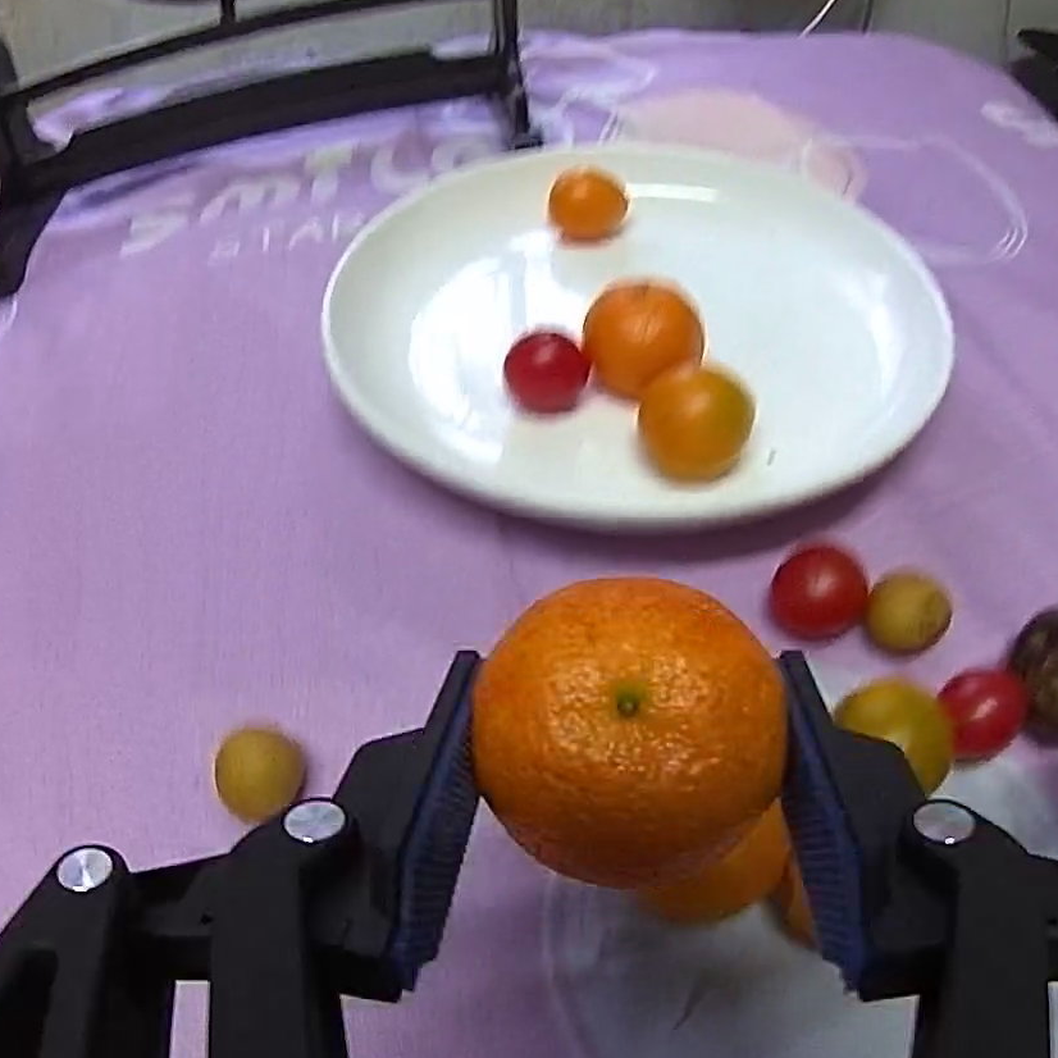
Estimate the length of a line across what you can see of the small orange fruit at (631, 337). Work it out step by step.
True size ≈ 4.1 cm
Edges: (592, 362), (688, 302)
Size in the image = √((688 − 592)² + (362 − 302)²) = 113 px
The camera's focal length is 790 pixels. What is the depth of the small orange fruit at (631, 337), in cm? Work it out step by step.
Depth = focal length × true size ÷ size in the image = 790 × 4.1 ÷ 113 = 28.7 cm
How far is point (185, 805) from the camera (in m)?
0.19
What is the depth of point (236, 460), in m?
0.28
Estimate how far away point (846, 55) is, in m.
0.57
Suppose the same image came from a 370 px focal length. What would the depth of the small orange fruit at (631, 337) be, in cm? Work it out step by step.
Depth = focal length × true size ÷ size in the image = 370 × 4.1 ÷ 113 = 13.4 cm
